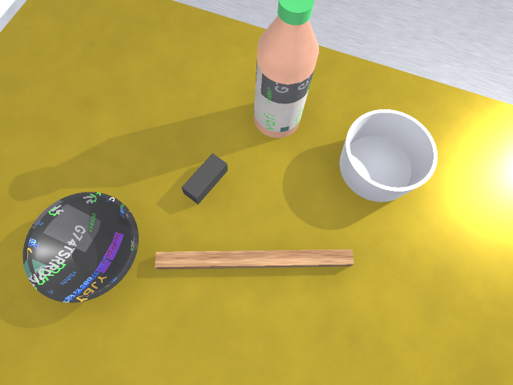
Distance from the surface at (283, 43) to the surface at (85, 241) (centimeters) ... 29.6
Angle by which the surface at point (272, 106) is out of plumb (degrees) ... 0
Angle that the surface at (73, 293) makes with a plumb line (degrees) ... 39
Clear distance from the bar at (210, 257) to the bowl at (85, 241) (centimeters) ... 2.2
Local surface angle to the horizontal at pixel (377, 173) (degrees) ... 0
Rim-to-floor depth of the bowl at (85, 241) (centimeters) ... 2.9
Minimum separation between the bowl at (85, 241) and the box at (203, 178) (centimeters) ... 6.1
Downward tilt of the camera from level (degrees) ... 69
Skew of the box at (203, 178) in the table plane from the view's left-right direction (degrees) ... 53
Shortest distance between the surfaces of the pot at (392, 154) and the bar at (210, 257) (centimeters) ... 6.8
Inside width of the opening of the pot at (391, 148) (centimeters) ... 9.5
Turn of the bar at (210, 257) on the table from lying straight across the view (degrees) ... 1
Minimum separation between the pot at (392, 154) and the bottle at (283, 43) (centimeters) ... 5.9
